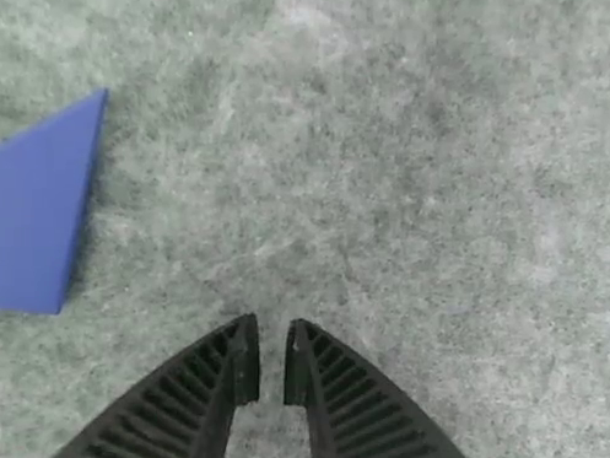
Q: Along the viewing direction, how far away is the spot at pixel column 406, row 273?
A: 13.8 cm
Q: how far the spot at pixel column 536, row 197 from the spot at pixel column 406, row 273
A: 4.0 cm
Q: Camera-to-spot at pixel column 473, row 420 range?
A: 14.2 cm
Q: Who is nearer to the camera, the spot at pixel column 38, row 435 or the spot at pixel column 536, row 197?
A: The spot at pixel column 38, row 435
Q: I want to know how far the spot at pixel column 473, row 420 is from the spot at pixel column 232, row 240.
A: 7.6 cm
